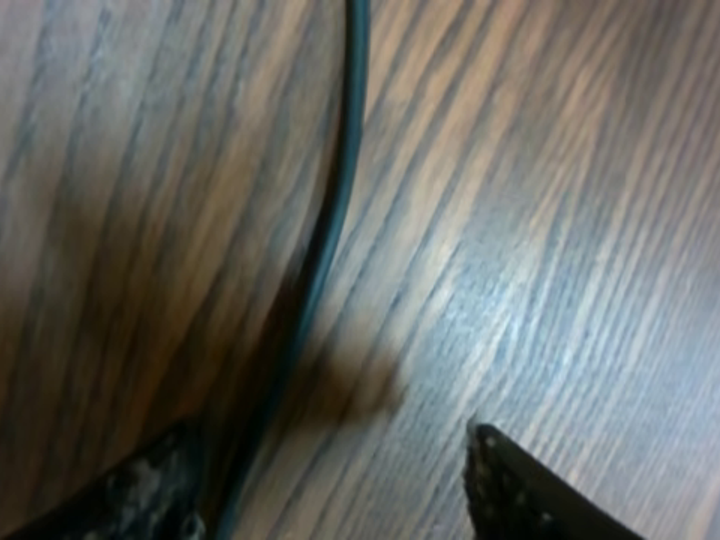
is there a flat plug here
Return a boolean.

False

Where along the depth axis is pixel (18,398), counting from the camera in metres?

Looks like 0.084 m.

Give the pixel coordinates of the table. Not visible? Then just say "absent".

(330,449)

